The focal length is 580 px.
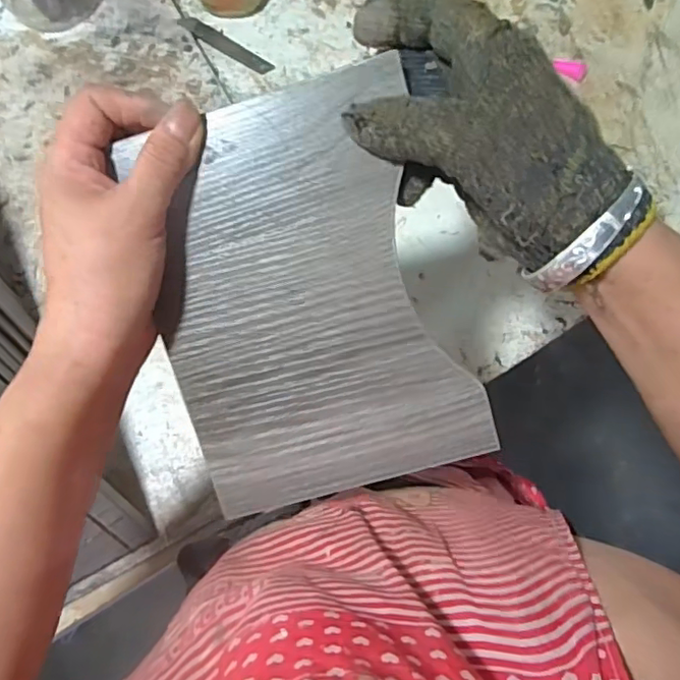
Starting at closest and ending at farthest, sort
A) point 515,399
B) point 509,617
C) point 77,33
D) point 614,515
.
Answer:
point 509,617 → point 77,33 → point 614,515 → point 515,399

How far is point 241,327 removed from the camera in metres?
0.281

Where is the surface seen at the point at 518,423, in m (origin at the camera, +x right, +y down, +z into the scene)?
(0.430, 0.202, 1.391)

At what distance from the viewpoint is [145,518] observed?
46.9 cm

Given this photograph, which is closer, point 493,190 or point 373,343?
point 493,190

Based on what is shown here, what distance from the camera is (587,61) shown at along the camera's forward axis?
561 millimetres

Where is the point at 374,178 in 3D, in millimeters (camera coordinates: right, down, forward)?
(16, -74, 265)

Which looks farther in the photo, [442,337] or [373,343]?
[442,337]

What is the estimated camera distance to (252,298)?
277 mm

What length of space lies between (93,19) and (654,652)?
2.209ft

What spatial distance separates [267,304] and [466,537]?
14.5 cm

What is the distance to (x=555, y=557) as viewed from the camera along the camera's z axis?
239mm

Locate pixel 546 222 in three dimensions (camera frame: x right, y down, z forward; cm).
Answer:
(8.2, -4.7, 23.1)

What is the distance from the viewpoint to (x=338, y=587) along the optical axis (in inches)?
8.95

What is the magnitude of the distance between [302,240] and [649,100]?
45.9 centimetres

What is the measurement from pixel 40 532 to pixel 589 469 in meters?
1.246

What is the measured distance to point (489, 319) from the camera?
508mm

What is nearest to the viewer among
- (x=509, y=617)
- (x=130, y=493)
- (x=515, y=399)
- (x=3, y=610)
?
(x=509, y=617)

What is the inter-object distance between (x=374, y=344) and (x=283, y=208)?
0.078 metres

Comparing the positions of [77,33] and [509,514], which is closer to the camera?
[509,514]

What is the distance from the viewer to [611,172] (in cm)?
22.6

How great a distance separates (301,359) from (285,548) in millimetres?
93

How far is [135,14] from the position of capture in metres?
0.584
